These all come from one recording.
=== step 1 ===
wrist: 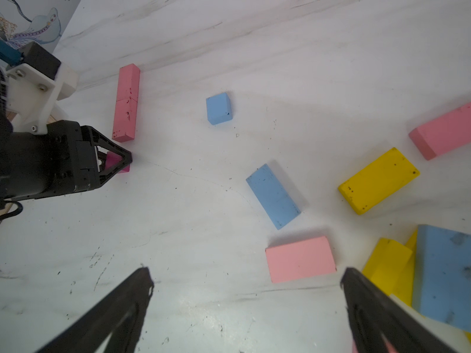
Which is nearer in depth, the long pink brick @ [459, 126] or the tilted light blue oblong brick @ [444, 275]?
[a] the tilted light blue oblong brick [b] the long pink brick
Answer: a
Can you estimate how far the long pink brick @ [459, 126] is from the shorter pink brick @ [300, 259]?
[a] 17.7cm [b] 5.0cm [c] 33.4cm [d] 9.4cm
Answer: a
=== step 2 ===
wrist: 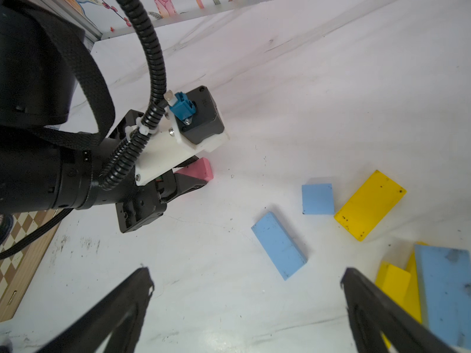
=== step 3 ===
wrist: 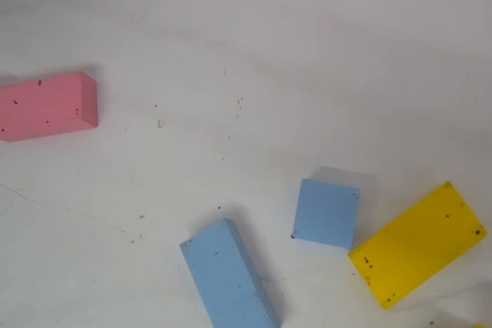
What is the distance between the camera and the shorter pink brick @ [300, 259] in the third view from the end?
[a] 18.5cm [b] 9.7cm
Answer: a
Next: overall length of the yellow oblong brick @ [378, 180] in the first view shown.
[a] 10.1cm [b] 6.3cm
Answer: b
